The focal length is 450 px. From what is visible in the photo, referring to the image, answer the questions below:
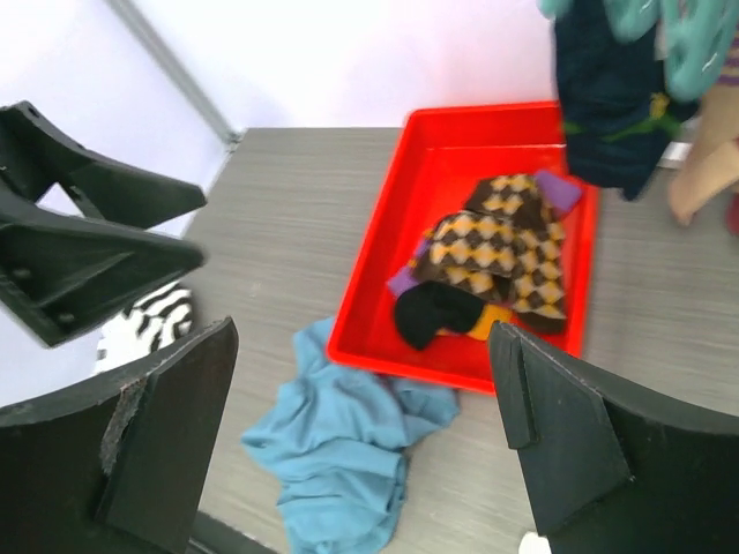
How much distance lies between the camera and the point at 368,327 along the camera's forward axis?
644mm

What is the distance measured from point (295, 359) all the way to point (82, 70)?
2.026 ft

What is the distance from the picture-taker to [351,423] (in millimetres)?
544

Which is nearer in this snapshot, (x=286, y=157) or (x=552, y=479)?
(x=552, y=479)

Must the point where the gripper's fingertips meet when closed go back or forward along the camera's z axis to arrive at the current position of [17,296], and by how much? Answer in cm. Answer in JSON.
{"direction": "forward", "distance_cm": 6.1}

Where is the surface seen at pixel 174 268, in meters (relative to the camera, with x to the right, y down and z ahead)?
(-0.106, -0.004, 0.243)

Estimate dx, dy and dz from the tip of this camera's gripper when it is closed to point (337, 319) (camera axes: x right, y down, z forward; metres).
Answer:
(-0.041, 0.038, 0.443)

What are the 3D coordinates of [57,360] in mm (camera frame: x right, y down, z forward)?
(-570, 153, 811)

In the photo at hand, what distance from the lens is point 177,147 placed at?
95.5 centimetres

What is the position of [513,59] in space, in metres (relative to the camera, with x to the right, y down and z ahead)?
(0.203, -0.310, 0.640)

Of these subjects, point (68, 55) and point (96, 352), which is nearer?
point (68, 55)

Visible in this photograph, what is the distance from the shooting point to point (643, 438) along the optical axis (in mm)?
68

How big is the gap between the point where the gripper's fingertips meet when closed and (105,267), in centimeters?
15.5

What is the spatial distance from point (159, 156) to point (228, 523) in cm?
70.7

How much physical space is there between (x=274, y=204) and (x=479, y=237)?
17.70 inches

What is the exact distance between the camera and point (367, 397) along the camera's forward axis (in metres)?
0.559

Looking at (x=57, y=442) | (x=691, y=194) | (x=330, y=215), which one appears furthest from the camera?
(x=330, y=215)

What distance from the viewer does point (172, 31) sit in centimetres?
83.6

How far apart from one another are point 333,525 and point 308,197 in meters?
0.542

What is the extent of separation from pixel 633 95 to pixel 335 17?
1.673ft

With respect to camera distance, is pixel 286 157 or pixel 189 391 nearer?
pixel 189 391

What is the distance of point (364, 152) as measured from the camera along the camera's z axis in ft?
2.769

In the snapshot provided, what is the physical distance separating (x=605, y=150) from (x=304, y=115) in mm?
675

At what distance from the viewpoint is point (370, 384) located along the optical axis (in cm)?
56.6

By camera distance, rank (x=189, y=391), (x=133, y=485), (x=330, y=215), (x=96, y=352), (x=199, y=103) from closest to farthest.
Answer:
(x=133, y=485) → (x=189, y=391) → (x=330, y=215) → (x=96, y=352) → (x=199, y=103)

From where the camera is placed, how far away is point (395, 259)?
2.285 feet

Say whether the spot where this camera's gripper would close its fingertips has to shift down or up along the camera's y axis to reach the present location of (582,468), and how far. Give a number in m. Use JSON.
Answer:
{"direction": "down", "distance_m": 0.020}
